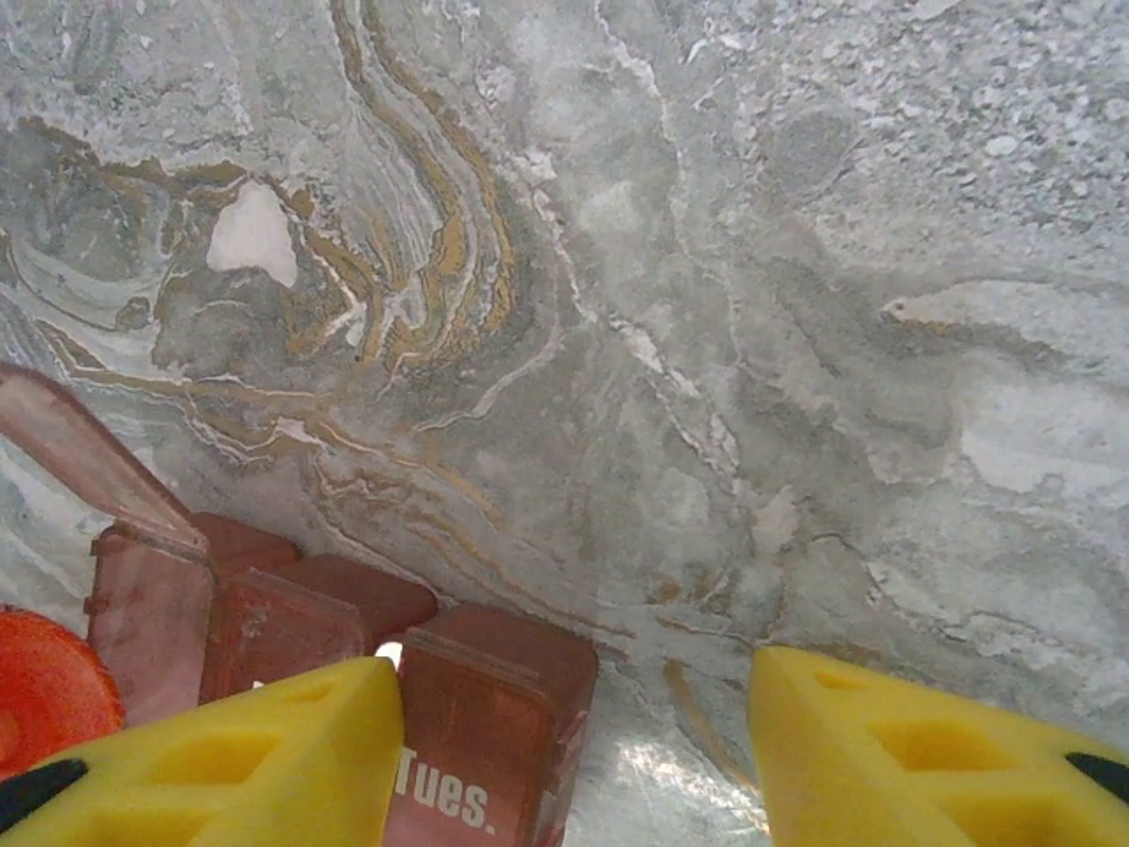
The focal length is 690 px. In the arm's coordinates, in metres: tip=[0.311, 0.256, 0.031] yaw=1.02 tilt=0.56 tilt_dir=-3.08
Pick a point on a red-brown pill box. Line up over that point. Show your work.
Red-brown pill box: pixel (300, 616)
Spot straight below the gripper: (579, 680)
Offset right in the image ≈ -0.041 m
Offset up in the image ≈ 0.008 m
Image right, in the arm's axes = (cos(yaw), sin(yaw)) = (cos(1.02), sin(1.02)) = (0.523, 0.852)
Image up, in the arm's axes = (-sin(yaw), cos(yaw)) = (-0.852, 0.523)
Move = offset right * image right + offset up * image up = -0.041 * (0.523, 0.852) + 0.008 * (-0.852, 0.523) = (-0.028, -0.031) m
New position = tip + move = (0.311, 0.256) + (-0.028, -0.031) = (0.283, 0.225) m
Distance to move = sqrt((-0.028)^2 + (-0.031)^2) = 0.042 m
Lined up already (within 0.02 m)? 0.042 >= 0.02, so no
